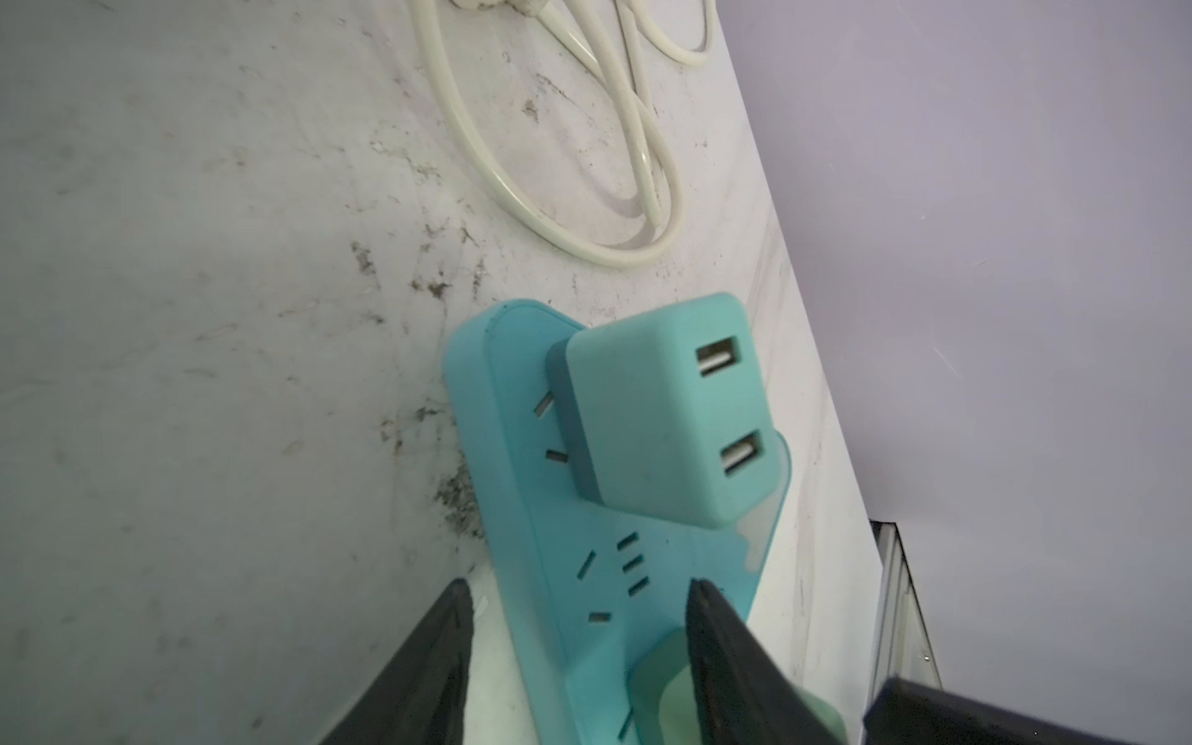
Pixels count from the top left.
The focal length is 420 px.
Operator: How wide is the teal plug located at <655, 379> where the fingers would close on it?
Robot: About 49 mm.
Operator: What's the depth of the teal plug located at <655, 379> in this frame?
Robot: Roughly 78 mm.
